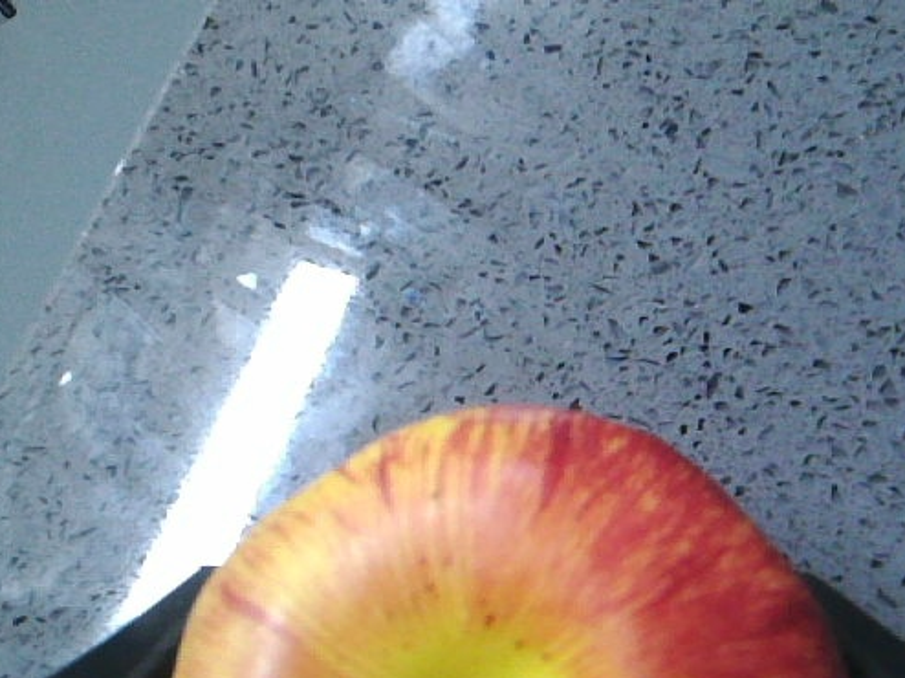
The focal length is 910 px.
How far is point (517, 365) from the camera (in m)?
0.15
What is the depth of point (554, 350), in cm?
15.4
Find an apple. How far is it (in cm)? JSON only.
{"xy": [512, 649], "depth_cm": 8.2}
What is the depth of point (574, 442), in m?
0.09
